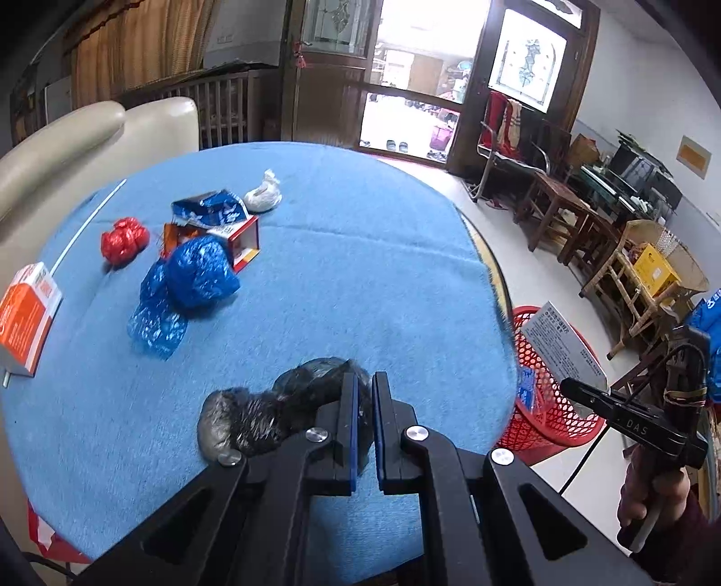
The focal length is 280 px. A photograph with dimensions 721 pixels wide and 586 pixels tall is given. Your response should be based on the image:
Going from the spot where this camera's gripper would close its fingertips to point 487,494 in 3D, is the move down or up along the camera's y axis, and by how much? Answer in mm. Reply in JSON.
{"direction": "down", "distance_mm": 18}

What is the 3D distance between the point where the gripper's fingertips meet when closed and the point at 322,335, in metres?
0.13

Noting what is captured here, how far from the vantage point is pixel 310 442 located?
7.6 cm

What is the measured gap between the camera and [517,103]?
1.64 m

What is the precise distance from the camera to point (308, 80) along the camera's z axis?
1393 millimetres

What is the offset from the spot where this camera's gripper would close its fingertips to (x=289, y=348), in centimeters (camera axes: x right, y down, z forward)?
(-6.2, 0.0, 10.9)

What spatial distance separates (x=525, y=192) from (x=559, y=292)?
1.23m

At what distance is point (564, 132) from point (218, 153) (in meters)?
2.95

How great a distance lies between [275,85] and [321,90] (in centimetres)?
36.6

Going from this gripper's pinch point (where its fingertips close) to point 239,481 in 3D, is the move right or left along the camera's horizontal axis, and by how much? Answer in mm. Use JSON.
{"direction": "left", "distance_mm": 32}

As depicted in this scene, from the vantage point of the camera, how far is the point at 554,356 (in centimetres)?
22.4

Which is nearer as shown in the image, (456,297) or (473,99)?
(456,297)

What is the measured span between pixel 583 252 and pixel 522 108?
1.40 metres

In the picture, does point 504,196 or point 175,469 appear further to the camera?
point 504,196

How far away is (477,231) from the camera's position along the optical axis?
0.43 m

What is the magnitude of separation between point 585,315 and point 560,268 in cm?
45.1

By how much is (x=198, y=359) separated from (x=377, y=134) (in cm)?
298.4

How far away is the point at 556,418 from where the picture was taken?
1.273 feet

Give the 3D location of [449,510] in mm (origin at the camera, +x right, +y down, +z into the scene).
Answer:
(20, 46, 49)

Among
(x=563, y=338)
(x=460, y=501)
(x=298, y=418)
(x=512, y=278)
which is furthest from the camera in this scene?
(x=512, y=278)

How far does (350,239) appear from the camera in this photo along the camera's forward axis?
358 mm

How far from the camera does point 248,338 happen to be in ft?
0.78

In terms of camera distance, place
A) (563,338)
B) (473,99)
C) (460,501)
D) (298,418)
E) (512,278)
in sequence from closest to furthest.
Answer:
(460,501) < (298,418) < (563,338) < (512,278) < (473,99)

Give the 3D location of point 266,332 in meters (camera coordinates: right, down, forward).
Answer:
(-0.087, 0.022, 0.246)

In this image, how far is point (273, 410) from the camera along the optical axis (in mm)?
134

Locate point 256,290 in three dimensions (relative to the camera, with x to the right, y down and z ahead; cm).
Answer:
(-10.9, -2.0, 27.8)
